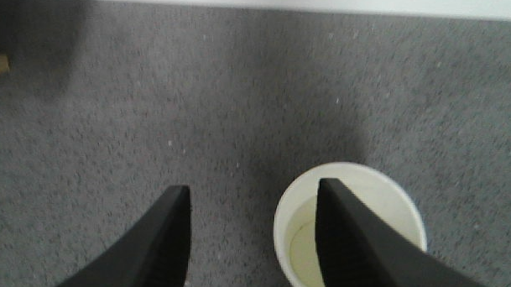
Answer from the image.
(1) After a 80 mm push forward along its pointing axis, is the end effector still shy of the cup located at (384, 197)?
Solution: Yes
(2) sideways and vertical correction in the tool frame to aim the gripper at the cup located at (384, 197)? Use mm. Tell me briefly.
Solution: Shift 89 mm to the right and 86 mm down.
